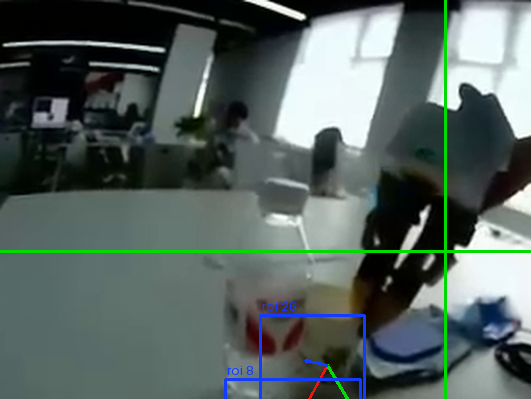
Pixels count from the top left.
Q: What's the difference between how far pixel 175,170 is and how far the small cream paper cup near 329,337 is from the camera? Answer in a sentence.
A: It's 2.90 m deeper.
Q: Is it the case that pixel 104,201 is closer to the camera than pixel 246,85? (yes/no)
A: Yes
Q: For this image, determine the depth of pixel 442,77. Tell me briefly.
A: Roughly 2.82 m from the viewpoint.
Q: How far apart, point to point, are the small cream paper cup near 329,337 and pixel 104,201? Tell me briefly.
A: Straight line: 0.78 m.
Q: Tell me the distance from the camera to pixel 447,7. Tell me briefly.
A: Somewhere near 2.77 m.
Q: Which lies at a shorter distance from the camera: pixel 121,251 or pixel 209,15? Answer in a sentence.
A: It's pixel 121,251.
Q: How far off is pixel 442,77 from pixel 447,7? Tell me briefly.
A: Around 0.77 m.
